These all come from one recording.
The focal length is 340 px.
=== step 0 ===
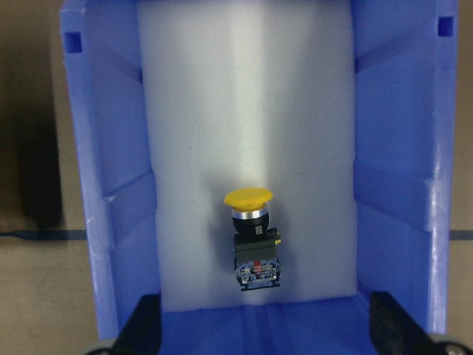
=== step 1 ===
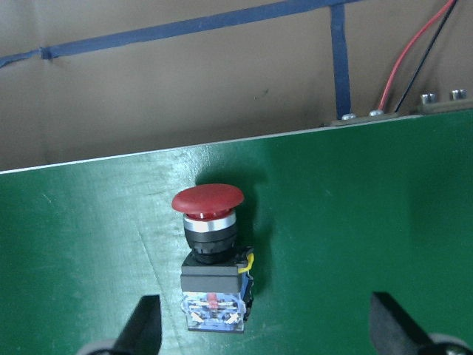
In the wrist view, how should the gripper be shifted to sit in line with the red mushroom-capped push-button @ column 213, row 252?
1.0 in left / 0.5 in up
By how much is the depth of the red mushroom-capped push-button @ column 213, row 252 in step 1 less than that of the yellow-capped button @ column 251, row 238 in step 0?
3.1 in
